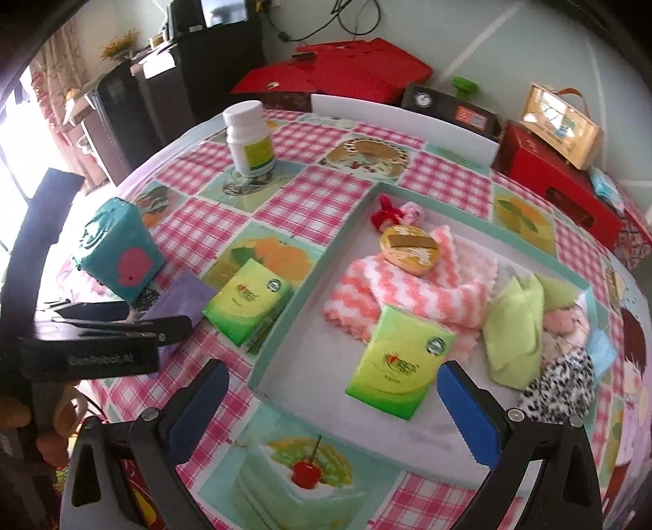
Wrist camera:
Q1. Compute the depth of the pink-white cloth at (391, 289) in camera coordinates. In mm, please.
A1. approximately 171 mm

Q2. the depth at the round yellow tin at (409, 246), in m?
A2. approximately 0.195 m

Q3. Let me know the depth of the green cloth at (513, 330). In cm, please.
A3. approximately 15.4 cm

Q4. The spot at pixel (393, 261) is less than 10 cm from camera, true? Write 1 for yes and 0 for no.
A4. 0

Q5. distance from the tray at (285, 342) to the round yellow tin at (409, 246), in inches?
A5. approximately 4.8 in

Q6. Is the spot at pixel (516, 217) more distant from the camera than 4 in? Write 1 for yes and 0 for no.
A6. 1

